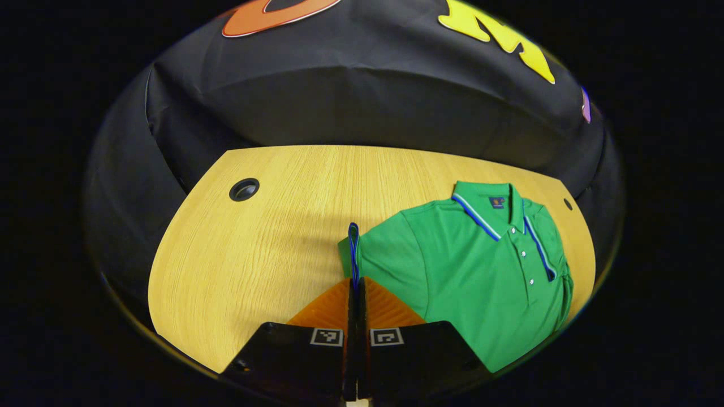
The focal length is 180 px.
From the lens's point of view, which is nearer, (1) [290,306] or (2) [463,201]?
(1) [290,306]

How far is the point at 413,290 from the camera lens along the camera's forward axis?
0.15m

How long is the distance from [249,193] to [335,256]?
175mm

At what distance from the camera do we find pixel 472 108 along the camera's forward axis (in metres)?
0.25

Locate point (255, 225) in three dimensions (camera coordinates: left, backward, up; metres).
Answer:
(0.132, -0.202, -0.027)

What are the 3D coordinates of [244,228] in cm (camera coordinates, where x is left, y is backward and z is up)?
(14.8, -19.8, -3.1)

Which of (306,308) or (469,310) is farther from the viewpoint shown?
(469,310)

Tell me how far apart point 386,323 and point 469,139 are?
1.304ft

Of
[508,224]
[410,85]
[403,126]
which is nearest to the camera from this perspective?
[508,224]

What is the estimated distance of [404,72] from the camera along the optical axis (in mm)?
214

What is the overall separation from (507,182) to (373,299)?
38.9cm

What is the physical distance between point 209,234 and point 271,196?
11.5 cm

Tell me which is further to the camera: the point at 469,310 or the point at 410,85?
the point at 410,85

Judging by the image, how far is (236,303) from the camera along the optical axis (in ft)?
0.42

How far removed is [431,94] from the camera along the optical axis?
0.795ft

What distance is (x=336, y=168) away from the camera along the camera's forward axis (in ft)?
0.94

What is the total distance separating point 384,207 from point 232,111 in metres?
0.36

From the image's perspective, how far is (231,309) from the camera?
12.2 centimetres

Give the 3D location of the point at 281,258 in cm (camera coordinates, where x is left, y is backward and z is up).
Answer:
(8.4, -17.4, -6.3)

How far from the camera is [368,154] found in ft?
1.05

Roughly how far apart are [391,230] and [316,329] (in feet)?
0.51

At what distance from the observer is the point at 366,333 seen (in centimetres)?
6.8

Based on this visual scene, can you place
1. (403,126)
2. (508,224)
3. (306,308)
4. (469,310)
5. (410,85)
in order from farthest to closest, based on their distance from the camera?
(403,126) > (410,85) > (508,224) > (469,310) > (306,308)
